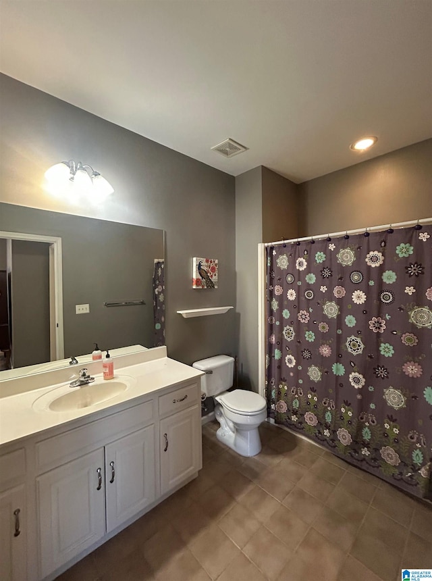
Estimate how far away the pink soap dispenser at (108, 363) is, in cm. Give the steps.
Endpoints: (107, 350), (108, 380)
True size ≈ 19.2 cm
Size in pixels = √((108 - 107)² + (380 - 350)²) = 30 px
Focal length ≈ 240 px
Depth = focal length · true size / size in pixels = 240 · 19.2 / 30 = 153.6 cm
